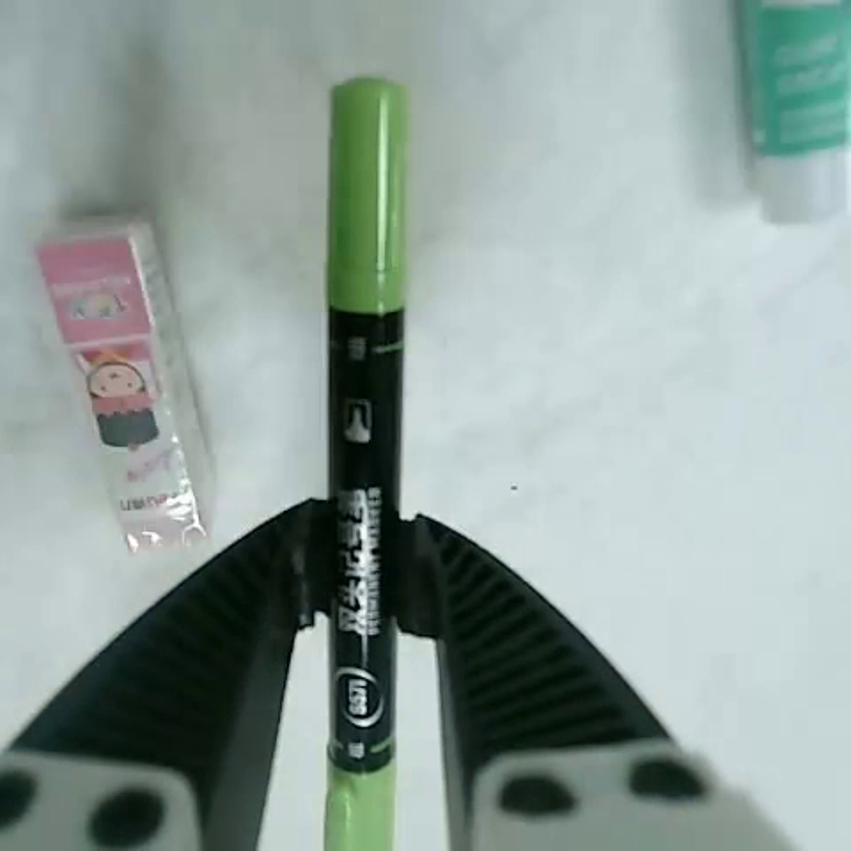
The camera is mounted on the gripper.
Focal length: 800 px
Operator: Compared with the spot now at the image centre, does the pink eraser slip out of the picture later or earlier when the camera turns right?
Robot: earlier
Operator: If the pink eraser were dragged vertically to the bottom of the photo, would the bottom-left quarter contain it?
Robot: yes
